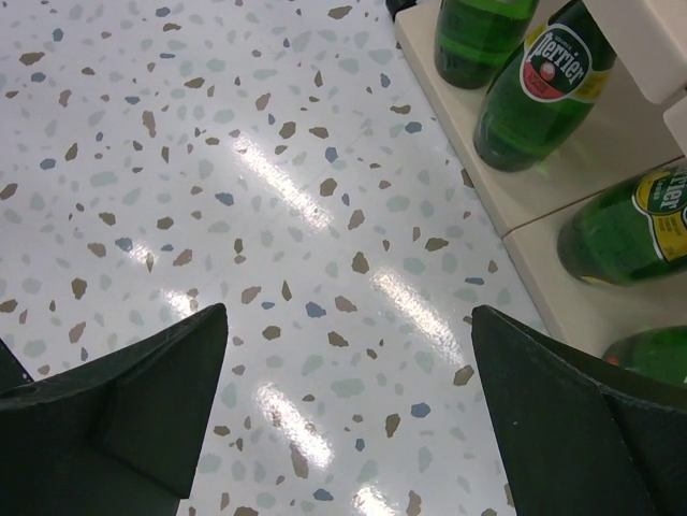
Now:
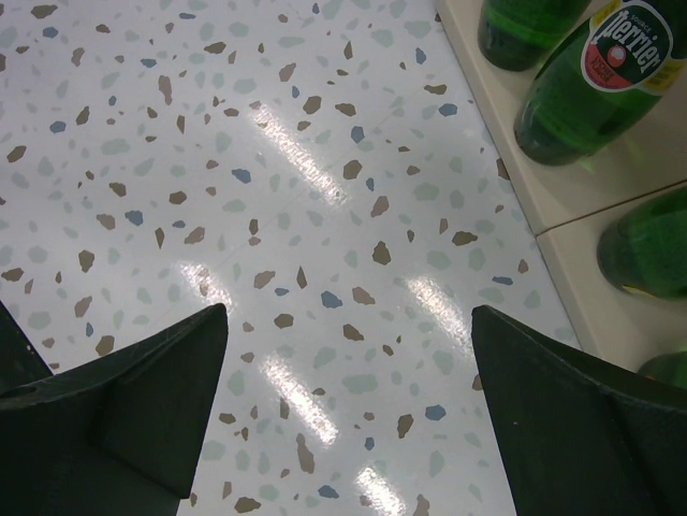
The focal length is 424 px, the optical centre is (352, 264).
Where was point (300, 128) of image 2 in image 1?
[277, 152]
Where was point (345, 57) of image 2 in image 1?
[315, 85]
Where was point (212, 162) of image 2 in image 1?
[196, 188]
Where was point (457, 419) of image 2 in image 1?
[442, 415]
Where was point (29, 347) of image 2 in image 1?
[25, 375]
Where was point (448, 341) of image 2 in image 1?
[427, 341]
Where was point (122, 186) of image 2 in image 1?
[112, 215]
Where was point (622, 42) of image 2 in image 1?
[550, 59]
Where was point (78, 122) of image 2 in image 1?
[67, 158]
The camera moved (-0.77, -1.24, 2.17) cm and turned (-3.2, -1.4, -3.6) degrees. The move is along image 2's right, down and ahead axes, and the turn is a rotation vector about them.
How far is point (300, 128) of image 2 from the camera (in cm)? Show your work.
Match in image 1: (277, 152)
Lens distortion: small
Without the rotation = (277, 152) rotated by (3.2, 1.4, 3.6) degrees = (294, 123)
Shift in x = 294 - 300 = -6 px, too small to triangulate
Estimated depth ≈ 37.4 cm
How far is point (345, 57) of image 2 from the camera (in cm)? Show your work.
Match in image 1: (315, 85)
Lens distortion: small
Without the rotation = (315, 85) rotated by (3.2, 1.4, 3.6) degrees = (337, 55)
Shift in x = 337 - 345 = -8 px, too small to triangulate
Estimated depth ≈ 38.1 cm
